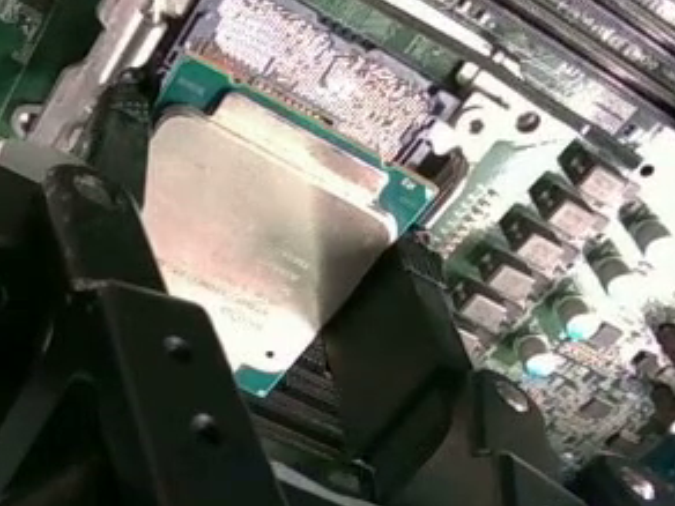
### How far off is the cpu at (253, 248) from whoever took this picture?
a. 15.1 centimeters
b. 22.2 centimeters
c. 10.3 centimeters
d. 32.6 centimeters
a.

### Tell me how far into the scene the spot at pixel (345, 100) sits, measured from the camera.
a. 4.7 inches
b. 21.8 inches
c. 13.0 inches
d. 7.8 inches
d.

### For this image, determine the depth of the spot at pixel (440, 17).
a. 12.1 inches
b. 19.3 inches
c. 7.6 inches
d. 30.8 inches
c.

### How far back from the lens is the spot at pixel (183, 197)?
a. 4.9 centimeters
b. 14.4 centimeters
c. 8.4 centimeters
b.

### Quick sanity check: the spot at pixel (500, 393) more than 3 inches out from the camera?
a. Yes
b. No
a.

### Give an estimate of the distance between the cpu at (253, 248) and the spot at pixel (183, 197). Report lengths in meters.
0.015 meters

